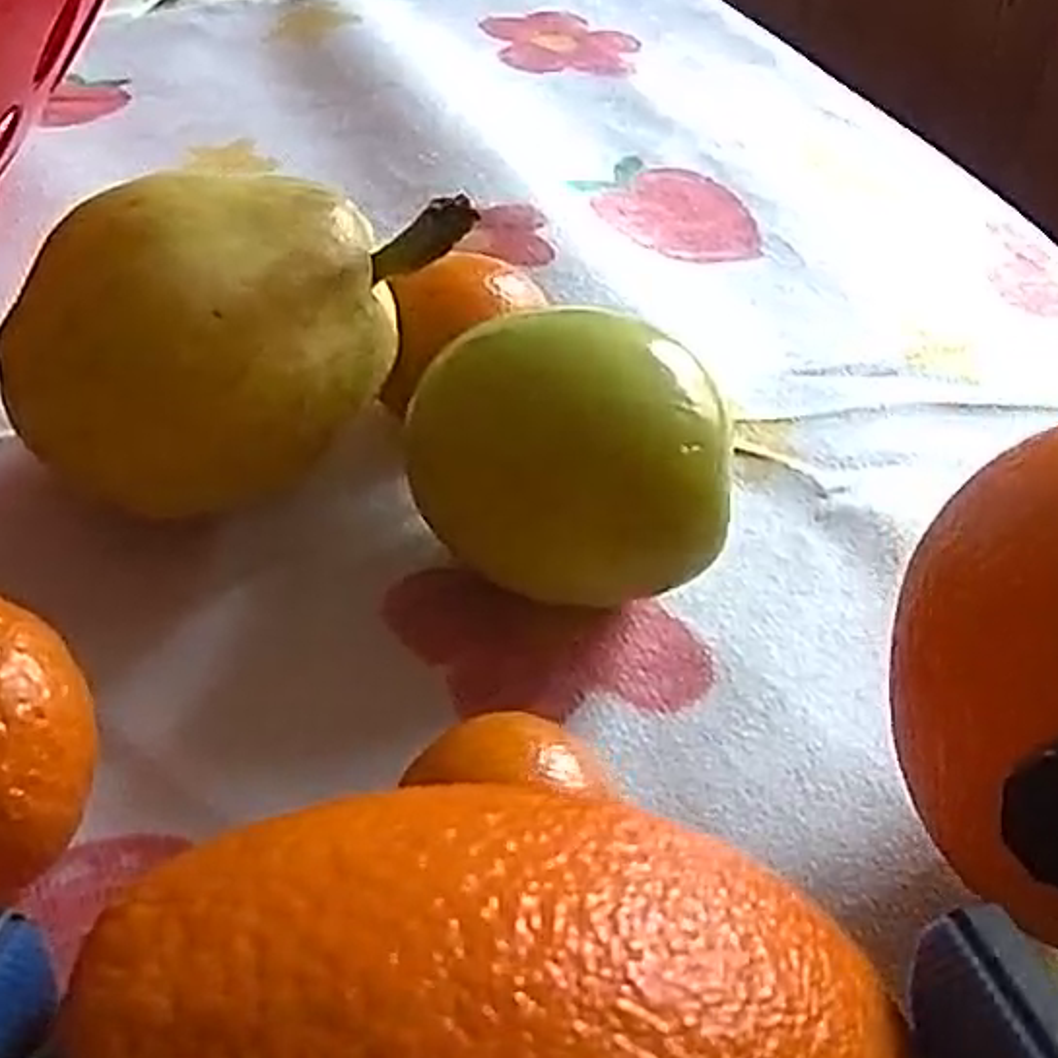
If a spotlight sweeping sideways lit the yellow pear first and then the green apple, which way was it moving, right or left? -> Right
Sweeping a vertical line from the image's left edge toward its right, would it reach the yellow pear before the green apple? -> Yes
